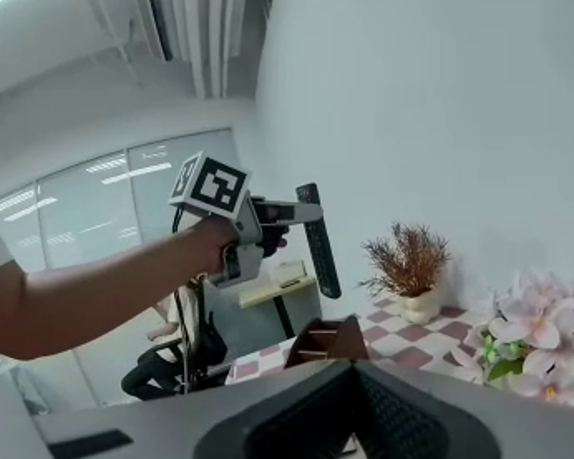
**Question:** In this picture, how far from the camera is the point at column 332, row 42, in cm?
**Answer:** Maybe 82.7 centimeters.

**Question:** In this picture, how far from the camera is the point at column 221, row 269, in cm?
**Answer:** 34.1 centimeters from the camera.

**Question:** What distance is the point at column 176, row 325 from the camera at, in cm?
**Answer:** Looks like 183.8 centimeters.

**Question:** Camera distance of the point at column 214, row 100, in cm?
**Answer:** The camera is 255.5 centimeters from the point at column 214, row 100.

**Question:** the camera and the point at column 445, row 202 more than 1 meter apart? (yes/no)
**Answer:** no

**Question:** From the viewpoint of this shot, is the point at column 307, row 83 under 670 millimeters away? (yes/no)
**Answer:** no

